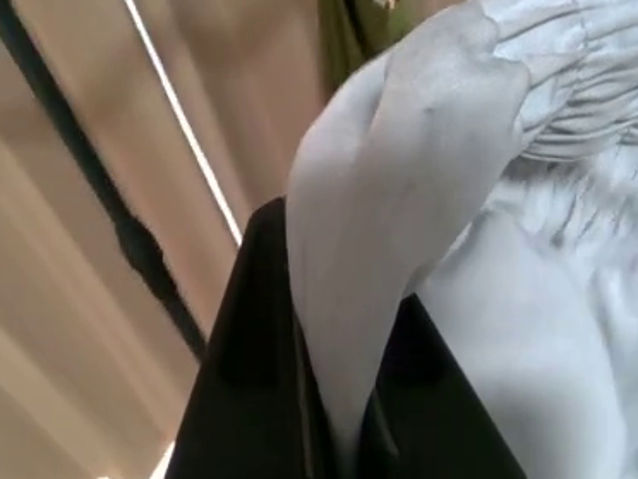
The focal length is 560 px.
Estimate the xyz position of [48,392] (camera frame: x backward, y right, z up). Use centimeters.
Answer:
(-95.6, -48.2, -27.3)

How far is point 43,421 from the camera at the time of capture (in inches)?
39.37

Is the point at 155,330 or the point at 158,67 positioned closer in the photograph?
the point at 158,67

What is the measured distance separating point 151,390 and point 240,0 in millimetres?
739

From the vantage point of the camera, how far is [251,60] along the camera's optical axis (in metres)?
0.751

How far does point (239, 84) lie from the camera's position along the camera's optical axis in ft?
2.495

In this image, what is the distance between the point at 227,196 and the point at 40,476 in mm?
740

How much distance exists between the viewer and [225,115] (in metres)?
0.773

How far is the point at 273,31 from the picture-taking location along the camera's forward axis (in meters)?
0.744

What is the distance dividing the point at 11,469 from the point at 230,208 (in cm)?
71.0

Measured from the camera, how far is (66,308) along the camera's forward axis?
34.33 inches

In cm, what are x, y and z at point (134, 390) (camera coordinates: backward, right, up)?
(-105.3, -35.7, -29.2)

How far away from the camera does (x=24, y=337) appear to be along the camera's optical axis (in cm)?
86.6

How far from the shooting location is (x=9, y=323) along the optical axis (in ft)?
2.750

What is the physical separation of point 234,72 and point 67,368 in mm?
592

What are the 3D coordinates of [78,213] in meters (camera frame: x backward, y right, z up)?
(-0.783, -0.349, 0.038)

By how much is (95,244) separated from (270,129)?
0.317 metres

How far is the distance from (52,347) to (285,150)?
0.513m

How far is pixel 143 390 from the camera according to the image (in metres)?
1.061

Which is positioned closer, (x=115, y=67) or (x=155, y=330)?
(x=115, y=67)
